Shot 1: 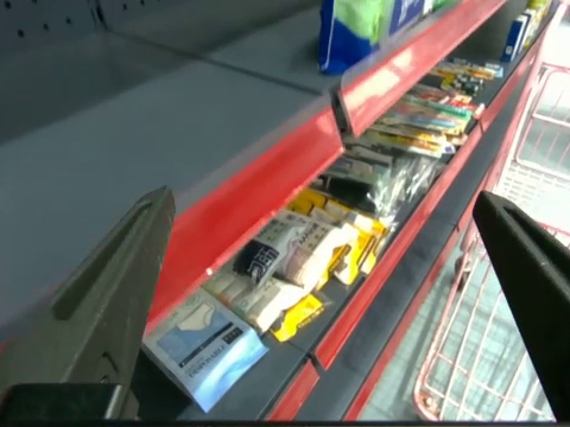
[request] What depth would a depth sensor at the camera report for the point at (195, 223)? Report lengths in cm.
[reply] Maybe 21.9 cm.
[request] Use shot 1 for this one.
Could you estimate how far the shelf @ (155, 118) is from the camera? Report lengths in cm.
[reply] Roughly 29.2 cm from the viewpoint.
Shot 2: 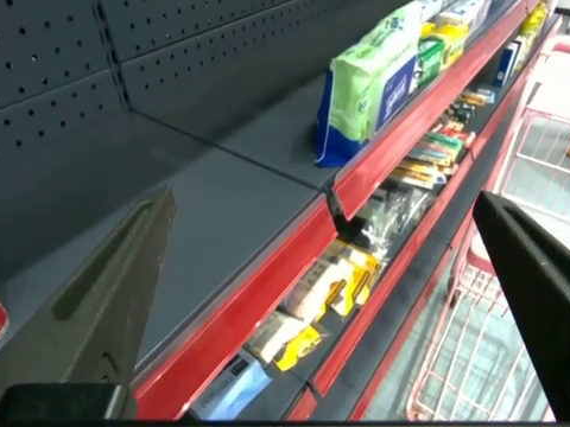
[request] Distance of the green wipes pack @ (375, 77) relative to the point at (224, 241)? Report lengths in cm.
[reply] That's roughly 19.5 cm.
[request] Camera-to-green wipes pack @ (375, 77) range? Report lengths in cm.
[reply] 34.7 cm, roughly.
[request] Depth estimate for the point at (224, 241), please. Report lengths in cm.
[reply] 32.2 cm.
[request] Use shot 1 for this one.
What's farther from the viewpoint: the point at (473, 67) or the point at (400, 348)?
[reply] The farther one is the point at (473, 67).
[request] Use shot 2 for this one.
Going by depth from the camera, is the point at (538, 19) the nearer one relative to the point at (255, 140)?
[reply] Nope.
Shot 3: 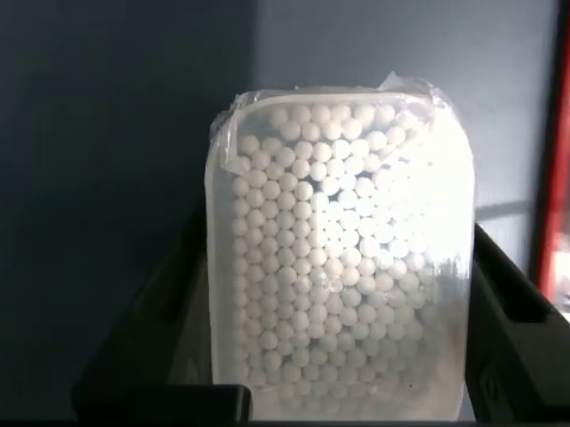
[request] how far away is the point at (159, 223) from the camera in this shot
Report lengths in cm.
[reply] I'd estimate 19.3 cm.
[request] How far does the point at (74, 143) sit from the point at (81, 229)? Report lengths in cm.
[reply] I'd say 4.2 cm.
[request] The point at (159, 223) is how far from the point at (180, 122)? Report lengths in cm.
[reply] Approximately 5.0 cm.
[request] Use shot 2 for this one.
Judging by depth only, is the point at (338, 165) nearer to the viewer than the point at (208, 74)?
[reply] Yep.
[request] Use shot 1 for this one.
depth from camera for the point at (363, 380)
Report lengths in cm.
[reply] Close to 96.3 cm.
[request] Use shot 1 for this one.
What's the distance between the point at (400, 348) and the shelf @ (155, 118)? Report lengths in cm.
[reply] Somewhere around 103.1 cm.
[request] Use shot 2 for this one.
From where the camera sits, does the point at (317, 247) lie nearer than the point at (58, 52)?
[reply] Yep.
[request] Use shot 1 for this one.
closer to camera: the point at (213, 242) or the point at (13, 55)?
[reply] The point at (213, 242).
